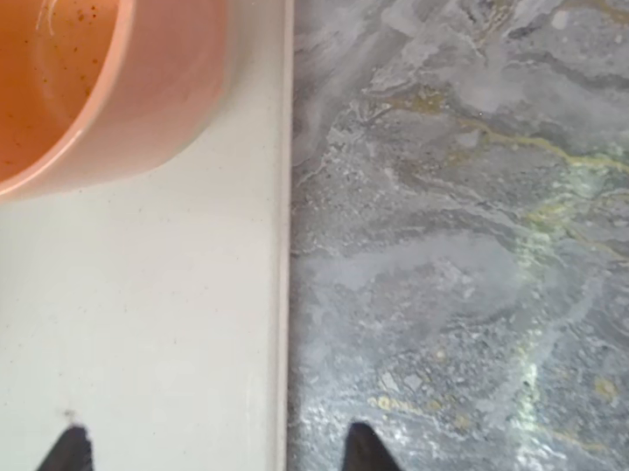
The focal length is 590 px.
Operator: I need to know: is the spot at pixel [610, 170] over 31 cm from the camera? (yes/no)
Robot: no
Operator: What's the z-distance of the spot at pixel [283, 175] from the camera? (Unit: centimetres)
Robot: 19.4 cm
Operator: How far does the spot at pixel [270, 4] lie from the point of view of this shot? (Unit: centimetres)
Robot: 19.1 cm
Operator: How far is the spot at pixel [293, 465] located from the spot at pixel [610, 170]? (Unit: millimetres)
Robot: 133 mm
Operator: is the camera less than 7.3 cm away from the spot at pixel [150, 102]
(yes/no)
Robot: no
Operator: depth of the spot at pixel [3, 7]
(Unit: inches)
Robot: 6.8 in
